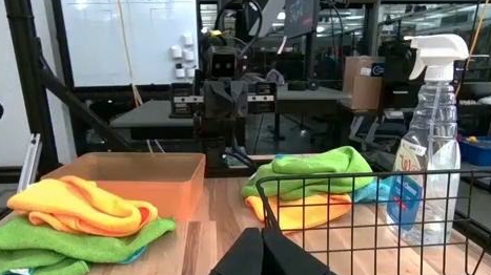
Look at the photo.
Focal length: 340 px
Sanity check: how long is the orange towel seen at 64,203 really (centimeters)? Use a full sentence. The overall length of the orange towel seen at 64,203 works out to 17.2 centimetres.
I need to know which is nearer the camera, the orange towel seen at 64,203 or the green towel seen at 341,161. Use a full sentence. Of the orange towel seen at 64,203 and the green towel seen at 341,161, the shallower in depth is the orange towel.
